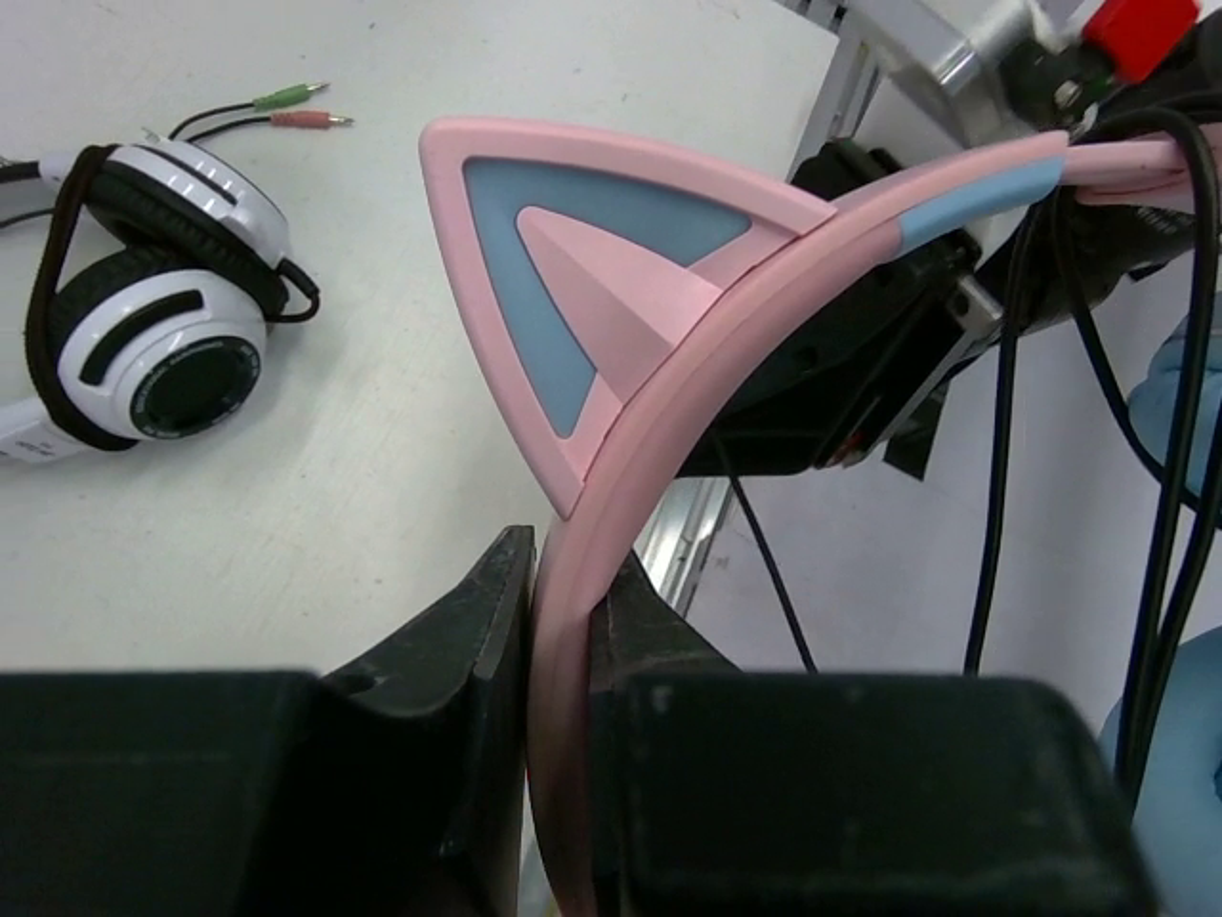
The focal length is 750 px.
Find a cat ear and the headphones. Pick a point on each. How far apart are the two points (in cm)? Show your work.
Cat ear: at (592, 243), depth ~ 9.5 cm
Headphones: at (146, 348), depth ~ 32.9 cm
Gap in the image plane ~ 20.0 cm
Depth gap = 32.9 - 9.5 = 23.4 cm
Total distance = sqrt(gap in the image plane**2 + depth gap**2) = sqrt(20.0**2 + 23.4**2) = 30.8 cm
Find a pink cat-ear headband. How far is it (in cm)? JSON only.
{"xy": [631, 272], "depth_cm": 9.5}
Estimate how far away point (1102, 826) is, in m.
0.032
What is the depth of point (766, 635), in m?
0.459
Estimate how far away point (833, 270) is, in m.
0.094
